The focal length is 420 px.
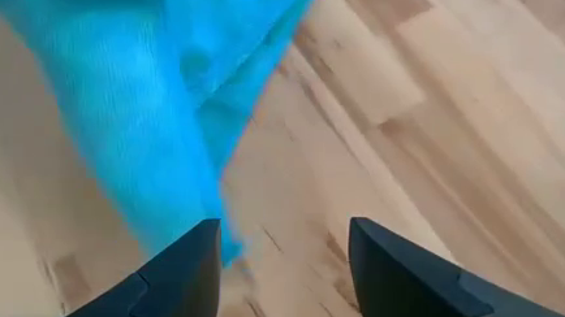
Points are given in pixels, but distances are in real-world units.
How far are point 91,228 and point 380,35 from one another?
199mm

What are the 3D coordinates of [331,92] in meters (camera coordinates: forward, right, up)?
(0.246, 0.027, 0.037)

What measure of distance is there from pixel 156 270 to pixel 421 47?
22.9 cm

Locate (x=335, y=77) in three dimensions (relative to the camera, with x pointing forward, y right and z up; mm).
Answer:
(250, 30, 47)

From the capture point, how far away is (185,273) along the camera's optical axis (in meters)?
0.072

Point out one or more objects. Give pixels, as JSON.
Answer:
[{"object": "blue towel", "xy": [167, 83]}]

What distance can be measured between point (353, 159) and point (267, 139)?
0.156 feet

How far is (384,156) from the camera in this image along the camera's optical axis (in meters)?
0.230

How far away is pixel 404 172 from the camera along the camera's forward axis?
0.744 feet

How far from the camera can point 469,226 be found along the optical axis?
0.215 metres

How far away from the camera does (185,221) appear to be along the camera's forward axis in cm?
16.2

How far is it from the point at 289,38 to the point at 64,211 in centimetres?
16.3

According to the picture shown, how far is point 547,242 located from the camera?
21.2cm

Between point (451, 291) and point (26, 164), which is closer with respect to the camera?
point (451, 291)

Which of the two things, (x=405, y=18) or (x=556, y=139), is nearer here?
(x=556, y=139)

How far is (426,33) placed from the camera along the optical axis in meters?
0.262

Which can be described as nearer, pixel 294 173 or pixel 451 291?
pixel 451 291

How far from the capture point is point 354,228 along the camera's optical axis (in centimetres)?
10.3
